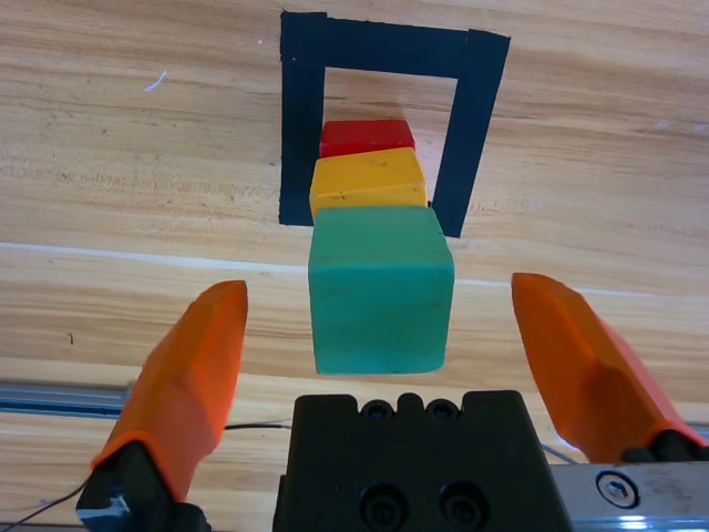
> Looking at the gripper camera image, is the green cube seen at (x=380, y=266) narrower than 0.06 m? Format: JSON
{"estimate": true}
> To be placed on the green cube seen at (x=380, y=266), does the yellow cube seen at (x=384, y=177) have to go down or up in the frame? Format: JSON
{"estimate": "down"}
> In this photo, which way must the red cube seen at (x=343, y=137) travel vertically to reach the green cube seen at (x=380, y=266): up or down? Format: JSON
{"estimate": "down"}
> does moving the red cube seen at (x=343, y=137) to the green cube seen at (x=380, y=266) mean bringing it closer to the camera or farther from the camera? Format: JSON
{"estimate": "closer"}
